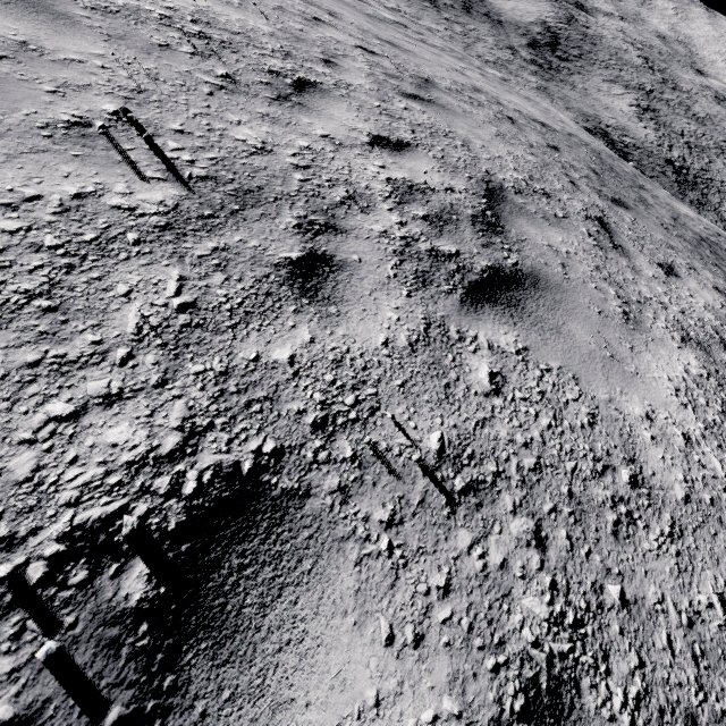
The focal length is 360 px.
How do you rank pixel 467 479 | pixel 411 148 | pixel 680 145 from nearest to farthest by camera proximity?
pixel 467 479, pixel 411 148, pixel 680 145

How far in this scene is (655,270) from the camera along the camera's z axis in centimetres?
455

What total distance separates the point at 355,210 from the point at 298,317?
1166mm

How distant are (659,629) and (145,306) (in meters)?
2.33

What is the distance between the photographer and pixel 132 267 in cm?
149

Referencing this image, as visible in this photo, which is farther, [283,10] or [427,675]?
[283,10]

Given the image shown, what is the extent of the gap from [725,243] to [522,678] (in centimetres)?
1537

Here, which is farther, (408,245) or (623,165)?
(623,165)

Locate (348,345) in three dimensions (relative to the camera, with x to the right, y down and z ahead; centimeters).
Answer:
(-7, -8, 167)

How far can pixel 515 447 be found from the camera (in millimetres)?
1667

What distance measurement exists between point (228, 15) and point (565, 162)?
600 centimetres

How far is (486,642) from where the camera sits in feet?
3.76

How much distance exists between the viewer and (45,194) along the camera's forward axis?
5.09ft

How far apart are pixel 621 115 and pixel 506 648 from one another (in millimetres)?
70661

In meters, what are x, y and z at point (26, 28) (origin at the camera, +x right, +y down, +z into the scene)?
(-2.13, -2.11, 2.30)

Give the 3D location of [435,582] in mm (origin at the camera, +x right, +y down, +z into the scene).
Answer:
(237, 722, 1194)

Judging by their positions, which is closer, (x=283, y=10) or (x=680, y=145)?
(x=283, y=10)

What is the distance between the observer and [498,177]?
4.18 metres

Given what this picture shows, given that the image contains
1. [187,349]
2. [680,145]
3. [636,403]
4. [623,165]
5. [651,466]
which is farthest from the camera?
[680,145]

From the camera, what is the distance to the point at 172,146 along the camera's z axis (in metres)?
2.12

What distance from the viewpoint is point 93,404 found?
1.12 m

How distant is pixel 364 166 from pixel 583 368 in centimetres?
224

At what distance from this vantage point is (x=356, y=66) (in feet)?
16.3
